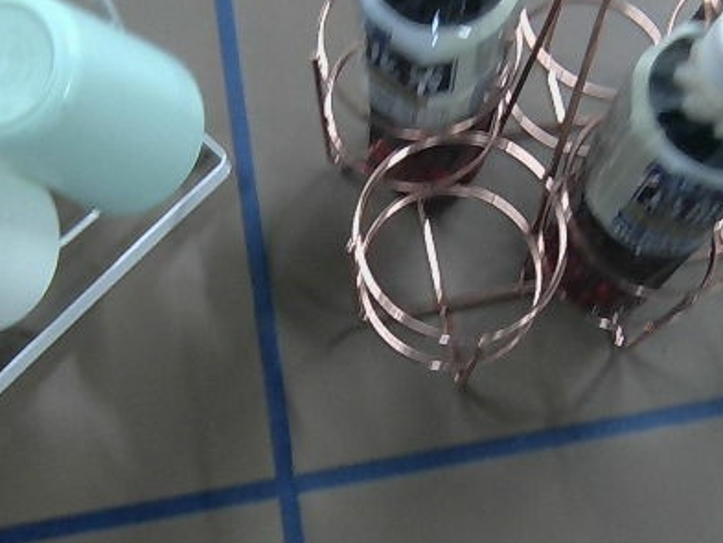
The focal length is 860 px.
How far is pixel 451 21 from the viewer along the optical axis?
0.966 feet

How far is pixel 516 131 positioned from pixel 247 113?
14.9 centimetres

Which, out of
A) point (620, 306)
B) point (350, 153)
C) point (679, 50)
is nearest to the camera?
point (679, 50)

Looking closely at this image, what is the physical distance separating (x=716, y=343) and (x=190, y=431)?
0.278m

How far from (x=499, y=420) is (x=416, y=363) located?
0.052 meters

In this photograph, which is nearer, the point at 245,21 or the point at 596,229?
the point at 596,229

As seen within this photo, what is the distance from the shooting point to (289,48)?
0.496 m

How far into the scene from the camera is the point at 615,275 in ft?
1.245

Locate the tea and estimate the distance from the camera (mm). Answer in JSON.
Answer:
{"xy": [700, 131], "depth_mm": 278}

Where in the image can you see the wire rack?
[459,258]

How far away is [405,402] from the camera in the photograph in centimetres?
43.8

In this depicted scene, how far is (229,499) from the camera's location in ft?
1.401

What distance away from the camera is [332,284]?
45.6 cm

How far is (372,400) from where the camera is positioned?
43.9cm

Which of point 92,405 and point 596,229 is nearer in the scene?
point 596,229

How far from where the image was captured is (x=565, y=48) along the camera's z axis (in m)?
0.494

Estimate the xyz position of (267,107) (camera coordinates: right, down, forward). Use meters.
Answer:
(-0.051, -0.091, 0.486)

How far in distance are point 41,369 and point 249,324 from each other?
4.16 inches

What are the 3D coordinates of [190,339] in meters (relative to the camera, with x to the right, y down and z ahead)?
(-0.088, 0.035, 0.450)
